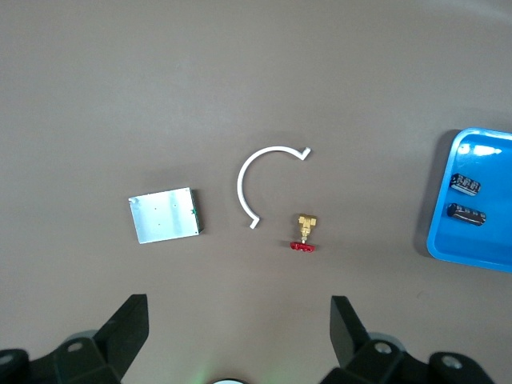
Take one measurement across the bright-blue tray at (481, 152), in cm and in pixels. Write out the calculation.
Physical size ≈ 26.6 cm
Edges: (469, 128), (469, 264)
Apparent size = 264 − 128 = 136 px
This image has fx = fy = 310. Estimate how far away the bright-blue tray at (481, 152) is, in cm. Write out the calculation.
Depth = focal length × physical size / apparent size = 310 × 26.6 / 136 = 60.6 cm
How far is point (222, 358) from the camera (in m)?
0.704
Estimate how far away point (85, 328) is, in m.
0.714
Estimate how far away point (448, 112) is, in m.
0.602
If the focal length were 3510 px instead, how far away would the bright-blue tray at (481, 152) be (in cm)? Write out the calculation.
Depth = focal length × physical size / apparent size = 3510 × 26.6 / 136 = 686.5 cm
